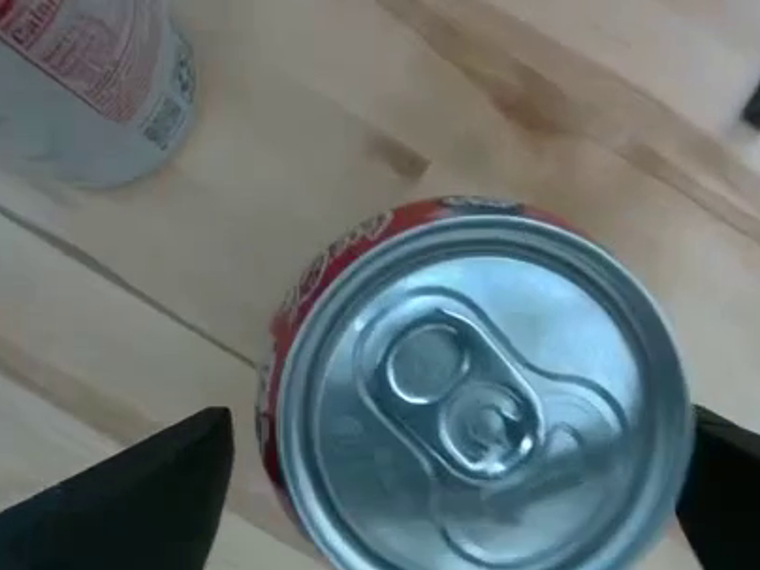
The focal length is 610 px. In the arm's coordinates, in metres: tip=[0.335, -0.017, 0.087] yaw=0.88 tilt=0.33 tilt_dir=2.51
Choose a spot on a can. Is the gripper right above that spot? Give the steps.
Can: pixel (476, 407)
Where the gripper would land: (459, 441)
Error right in the picture ≈ 0.001 m
Error up in the picture ≈ 0.008 m
Picture right, in the arm's axes = (cos(yaw), sin(yaw)) = (cos(0.88), sin(0.88)) = (0.637, 0.771)
Picture up, in the arm's axes = (-sin(yaw), cos(yaw)) = (-0.771, 0.637)
Move = error right * picture right + error up * picture up = 0.001 * (0.637, 0.771) + 0.008 * (-0.771, 0.637) = (-0.006, 0.006) m
New position = tip + move = (0.335, -0.017) + (-0.006, 0.006) = (0.329, -0.011) m
Distance to move = sqrt((-0.006)^2 + 0.006^2) = 0.008 m
Lined up (within 0.02 m)? 0.008 < 0.02, so yes
